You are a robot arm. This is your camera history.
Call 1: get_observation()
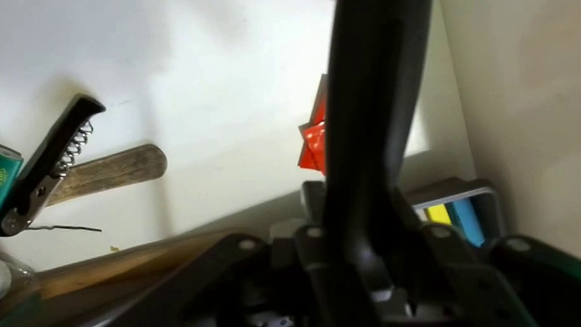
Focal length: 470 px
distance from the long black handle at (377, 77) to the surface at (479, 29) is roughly 23.9 cm
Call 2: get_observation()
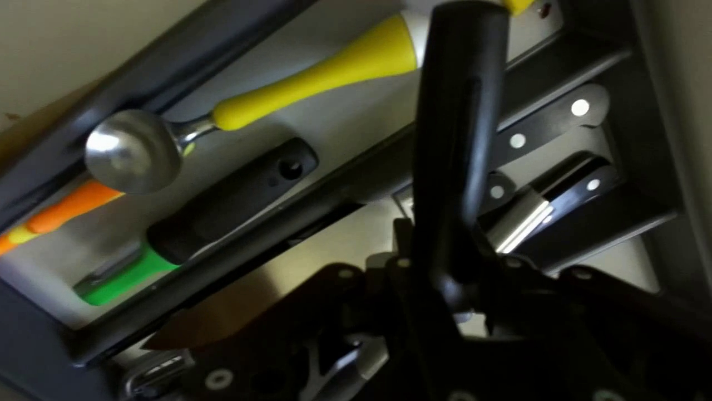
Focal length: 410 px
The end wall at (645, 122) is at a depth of 22.2 cm.
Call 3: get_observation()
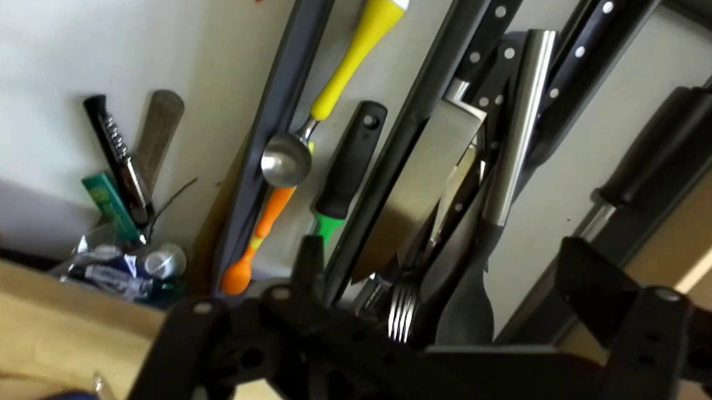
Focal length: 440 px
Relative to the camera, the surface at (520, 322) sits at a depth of 47.0 cm.
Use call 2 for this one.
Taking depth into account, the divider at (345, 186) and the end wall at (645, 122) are 16.8 cm apart.
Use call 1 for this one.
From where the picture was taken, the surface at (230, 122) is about 37.0 cm away.
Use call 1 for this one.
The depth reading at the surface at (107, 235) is 38.6 cm.
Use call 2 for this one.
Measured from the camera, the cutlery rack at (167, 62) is 20.1 cm away.
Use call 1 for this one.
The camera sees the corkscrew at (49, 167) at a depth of 34.4 cm.
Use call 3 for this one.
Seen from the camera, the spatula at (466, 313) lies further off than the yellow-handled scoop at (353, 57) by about 8.0 cm.
